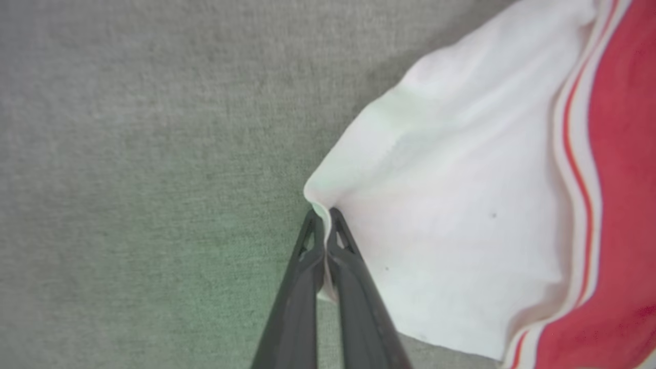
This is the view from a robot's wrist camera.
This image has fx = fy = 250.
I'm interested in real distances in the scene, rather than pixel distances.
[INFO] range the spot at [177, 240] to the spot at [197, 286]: 2.1cm
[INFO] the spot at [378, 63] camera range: 9.6cm
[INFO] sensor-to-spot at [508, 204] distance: 11.0cm
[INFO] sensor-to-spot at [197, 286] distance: 10.1cm
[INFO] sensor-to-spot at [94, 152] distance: 8.9cm
